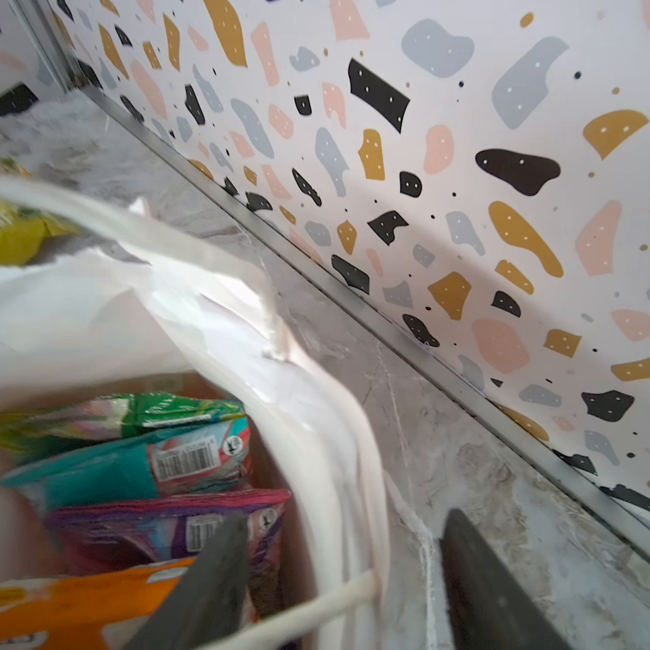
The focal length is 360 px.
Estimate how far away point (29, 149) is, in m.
0.47
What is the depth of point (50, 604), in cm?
15.4
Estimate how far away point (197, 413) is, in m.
0.21
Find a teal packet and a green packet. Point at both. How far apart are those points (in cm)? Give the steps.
Teal packet: pixel (182, 459), depth ≈ 21.5 cm
Green packet: pixel (37, 434), depth ≈ 19.6 cm
Gap in the image plane ≈ 7.2 cm
Depth gap = 21.5 - 19.6 = 1.9 cm
Distance = sqrt(gap in the image plane^2 + depth gap^2) = sqrt(7.2^2 + 1.9^2) = 7.4 cm
